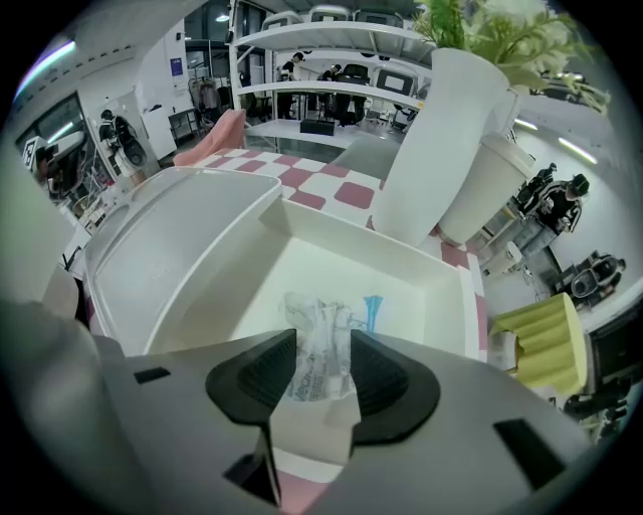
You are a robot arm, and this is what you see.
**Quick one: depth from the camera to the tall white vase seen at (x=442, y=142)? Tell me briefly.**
Around 10.5 centimetres.

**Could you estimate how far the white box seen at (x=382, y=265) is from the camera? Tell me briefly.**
That's 16.6 centimetres.

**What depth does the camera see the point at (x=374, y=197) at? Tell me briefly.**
About 29.5 centimetres from the camera.

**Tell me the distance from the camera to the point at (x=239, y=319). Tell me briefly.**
The point at (x=239, y=319) sits about 13.4 centimetres away.

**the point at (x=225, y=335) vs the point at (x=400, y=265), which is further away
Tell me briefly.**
The farther one is the point at (x=400, y=265).

